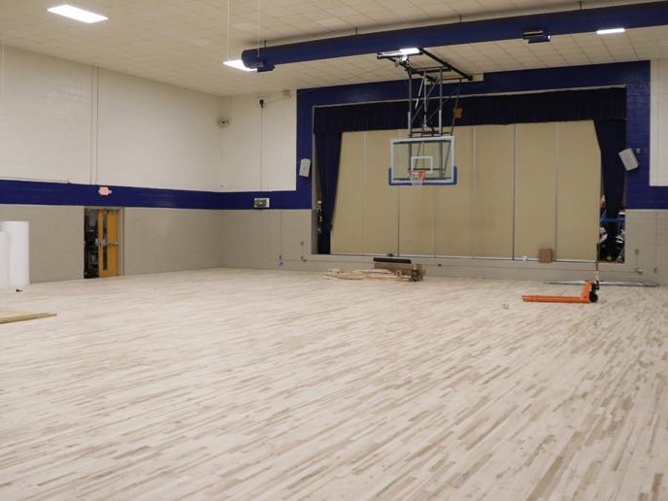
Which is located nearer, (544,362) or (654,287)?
(544,362)

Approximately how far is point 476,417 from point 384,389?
2.75 ft

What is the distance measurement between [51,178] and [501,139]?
9085mm

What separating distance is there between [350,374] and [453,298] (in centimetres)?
565

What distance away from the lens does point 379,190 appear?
16.2m

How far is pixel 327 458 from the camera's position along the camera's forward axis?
11.2 ft

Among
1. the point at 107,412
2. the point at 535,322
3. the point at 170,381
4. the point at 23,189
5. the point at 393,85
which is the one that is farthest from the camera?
the point at 393,85

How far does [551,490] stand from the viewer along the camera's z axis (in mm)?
3012

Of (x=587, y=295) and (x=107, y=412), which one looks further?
(x=587, y=295)

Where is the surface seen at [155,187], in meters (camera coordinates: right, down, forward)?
(-3.94, -1.39, 15.48)

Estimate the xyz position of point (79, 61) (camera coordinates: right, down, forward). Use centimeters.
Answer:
(-491, -364, 1348)

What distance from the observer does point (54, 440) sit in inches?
146

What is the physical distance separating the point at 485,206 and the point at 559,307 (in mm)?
5687

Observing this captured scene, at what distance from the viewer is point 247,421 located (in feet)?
13.3

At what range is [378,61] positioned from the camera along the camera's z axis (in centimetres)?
1361

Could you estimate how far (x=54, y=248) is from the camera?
13.3m

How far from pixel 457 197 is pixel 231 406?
38.4ft

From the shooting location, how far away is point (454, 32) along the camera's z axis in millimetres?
10677

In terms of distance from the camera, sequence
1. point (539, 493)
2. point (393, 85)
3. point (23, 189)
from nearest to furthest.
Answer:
point (539, 493), point (23, 189), point (393, 85)

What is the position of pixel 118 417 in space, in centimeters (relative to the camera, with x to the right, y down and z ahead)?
(-127, 99, 413)

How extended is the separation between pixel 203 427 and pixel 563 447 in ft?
6.38

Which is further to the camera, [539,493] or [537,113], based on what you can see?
[537,113]

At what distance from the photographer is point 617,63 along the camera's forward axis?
1338 centimetres
